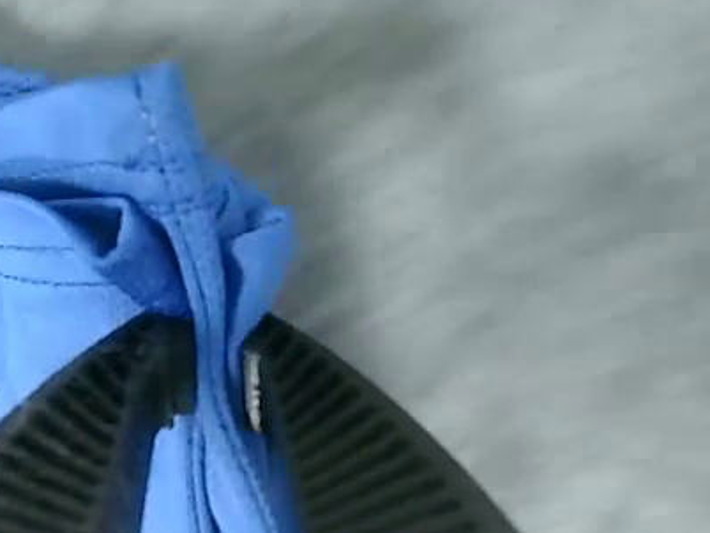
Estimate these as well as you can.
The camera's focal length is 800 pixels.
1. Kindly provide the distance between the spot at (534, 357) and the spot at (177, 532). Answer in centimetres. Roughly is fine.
8 centimetres
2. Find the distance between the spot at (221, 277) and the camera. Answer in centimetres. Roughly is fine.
13 centimetres
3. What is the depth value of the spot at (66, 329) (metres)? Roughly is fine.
0.15 metres
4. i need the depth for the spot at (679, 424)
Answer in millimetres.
168 millimetres
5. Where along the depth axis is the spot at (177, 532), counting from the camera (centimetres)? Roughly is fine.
15 centimetres
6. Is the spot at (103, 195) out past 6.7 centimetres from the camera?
yes
